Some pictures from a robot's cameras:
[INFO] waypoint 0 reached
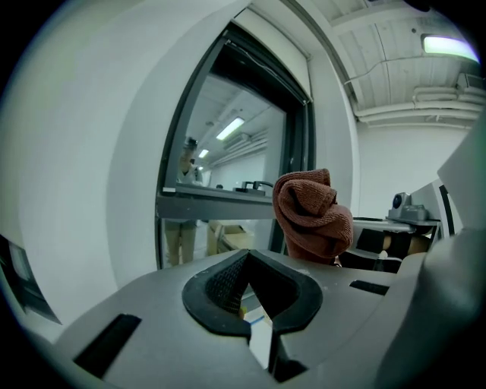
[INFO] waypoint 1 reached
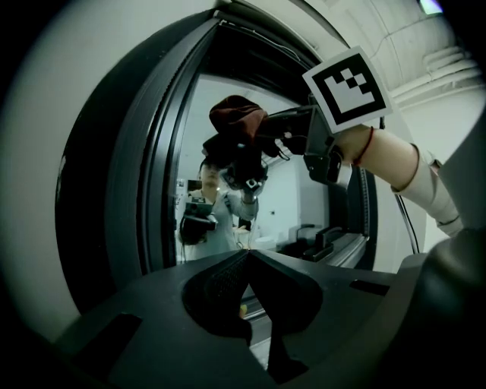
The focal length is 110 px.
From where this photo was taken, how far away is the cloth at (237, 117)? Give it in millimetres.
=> About 140 mm.
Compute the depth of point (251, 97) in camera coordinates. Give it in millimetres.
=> About 1412 mm.
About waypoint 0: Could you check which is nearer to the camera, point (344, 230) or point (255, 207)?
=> Point (344, 230).
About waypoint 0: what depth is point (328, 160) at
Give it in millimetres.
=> About 594 mm.
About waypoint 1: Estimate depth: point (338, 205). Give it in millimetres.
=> About 465 mm.
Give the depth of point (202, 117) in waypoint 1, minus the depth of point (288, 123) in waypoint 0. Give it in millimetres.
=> 1045 mm.
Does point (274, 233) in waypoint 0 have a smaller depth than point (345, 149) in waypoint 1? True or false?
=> False.
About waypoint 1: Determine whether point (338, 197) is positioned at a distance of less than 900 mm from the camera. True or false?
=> True.
